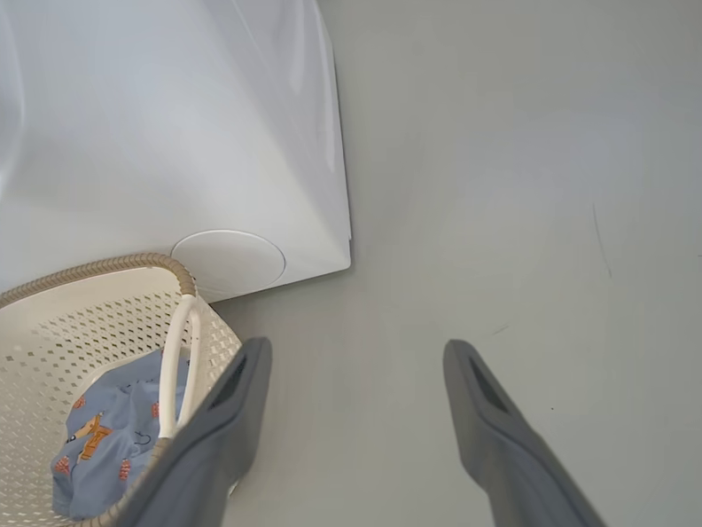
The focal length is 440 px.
In the real scene, the surface at (284, 344) and the surface at (643, 17) are separated by 53.9 cm, point to point.
Along the camera's viewing axis, the surface at (300, 109) is 36.1 cm out.
In terms of distance to the camera, between the surface at (284, 344) and the surface at (588, 406) the larger belongs to the surface at (284, 344).
